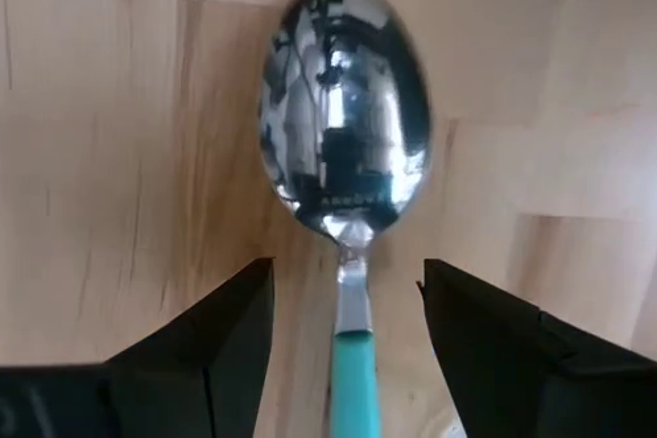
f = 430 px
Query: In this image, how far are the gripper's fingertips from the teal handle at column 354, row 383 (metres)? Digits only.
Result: 0.026
